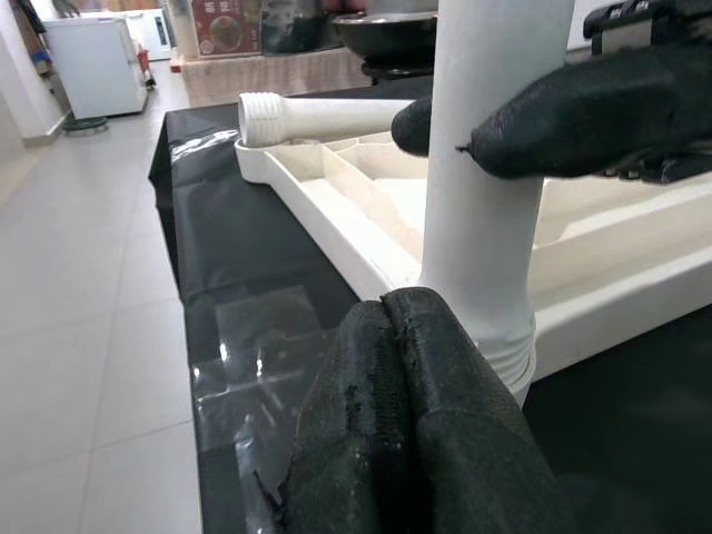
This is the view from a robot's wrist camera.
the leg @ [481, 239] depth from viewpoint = 0.130 meters
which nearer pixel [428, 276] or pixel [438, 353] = pixel [438, 353]
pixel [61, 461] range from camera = 0.905 meters
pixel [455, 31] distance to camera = 0.113 meters
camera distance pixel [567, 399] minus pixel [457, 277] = 0.062 meters
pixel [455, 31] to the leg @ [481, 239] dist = 0.055 meters
